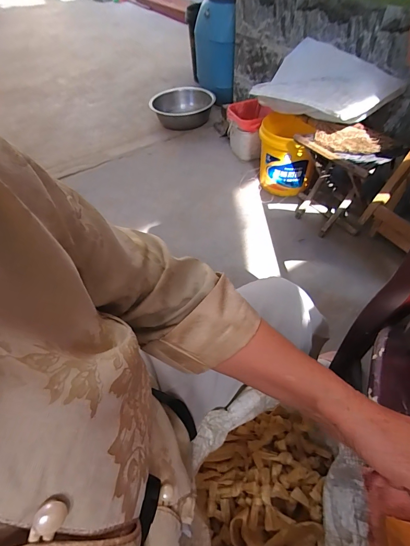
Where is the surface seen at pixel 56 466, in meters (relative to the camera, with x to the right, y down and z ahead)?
(-0.059, 0.078, 0.124)

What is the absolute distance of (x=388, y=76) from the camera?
41.64 inches

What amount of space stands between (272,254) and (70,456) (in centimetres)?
109.3

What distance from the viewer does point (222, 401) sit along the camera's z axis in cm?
47.7

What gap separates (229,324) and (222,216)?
42.21 inches

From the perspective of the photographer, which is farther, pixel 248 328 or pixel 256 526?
pixel 256 526

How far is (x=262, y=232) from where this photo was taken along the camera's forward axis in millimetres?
1249

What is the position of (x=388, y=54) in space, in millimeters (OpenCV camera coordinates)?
(640, -761, 1098)

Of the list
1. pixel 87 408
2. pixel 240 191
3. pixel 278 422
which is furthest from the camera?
pixel 240 191

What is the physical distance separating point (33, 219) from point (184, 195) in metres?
1.304

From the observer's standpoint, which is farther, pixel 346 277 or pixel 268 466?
pixel 346 277

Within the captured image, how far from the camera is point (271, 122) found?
4.409 feet

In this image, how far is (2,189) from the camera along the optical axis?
0.153 meters

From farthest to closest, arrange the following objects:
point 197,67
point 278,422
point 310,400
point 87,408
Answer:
point 197,67
point 278,422
point 310,400
point 87,408

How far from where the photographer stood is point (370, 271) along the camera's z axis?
104.6 cm

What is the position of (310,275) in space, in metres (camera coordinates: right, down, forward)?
(0.372, 0.011, 1.096)

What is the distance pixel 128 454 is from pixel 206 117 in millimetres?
1982

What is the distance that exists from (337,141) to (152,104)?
125.8 cm

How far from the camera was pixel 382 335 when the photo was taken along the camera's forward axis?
452 mm

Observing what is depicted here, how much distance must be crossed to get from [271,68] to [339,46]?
0.387 metres

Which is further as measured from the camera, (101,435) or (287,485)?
(287,485)

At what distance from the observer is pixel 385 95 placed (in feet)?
3.391

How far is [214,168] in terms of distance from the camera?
1.591 meters
